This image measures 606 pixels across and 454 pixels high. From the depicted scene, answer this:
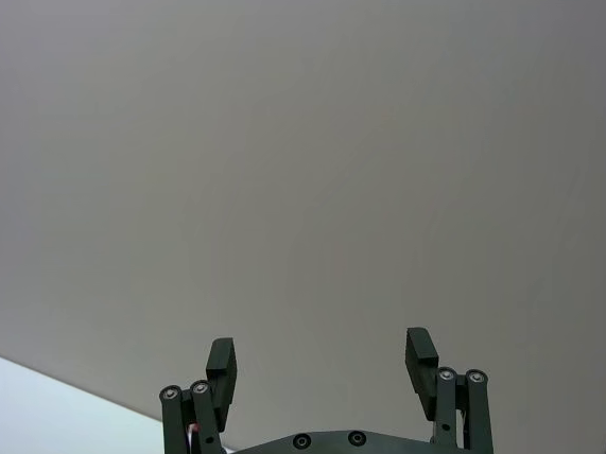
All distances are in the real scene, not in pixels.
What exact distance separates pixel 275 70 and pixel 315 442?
0.278m

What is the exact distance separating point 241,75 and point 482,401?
28.8 centimetres

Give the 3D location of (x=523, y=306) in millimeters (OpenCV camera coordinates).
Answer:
(149, 54, 279)

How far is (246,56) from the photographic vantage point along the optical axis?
0.327 meters

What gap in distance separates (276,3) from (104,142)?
0.712 ft

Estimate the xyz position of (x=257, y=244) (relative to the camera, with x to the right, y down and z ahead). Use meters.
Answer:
(-0.039, 0.015, 0.359)

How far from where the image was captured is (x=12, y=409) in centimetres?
45.4

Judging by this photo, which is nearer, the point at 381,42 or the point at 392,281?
the point at 381,42

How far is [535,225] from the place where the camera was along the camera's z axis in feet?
0.875

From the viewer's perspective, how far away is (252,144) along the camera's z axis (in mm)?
342

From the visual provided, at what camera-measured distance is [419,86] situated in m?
0.279

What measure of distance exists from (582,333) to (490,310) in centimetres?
5.6

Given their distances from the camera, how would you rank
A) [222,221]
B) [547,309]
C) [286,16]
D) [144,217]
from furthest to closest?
[144,217]
[222,221]
[286,16]
[547,309]

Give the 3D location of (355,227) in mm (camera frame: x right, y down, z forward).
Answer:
(40, 0, 318)

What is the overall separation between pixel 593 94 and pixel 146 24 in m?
0.343

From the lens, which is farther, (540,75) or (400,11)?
(400,11)

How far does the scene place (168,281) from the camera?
41.0 cm

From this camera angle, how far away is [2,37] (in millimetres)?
436

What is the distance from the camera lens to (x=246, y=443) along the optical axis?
410mm

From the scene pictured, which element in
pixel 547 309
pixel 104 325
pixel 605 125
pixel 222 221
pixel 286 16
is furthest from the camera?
pixel 104 325

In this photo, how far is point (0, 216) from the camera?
1.623 feet

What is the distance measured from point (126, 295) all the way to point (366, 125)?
30.4cm

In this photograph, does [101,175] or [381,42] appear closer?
[381,42]
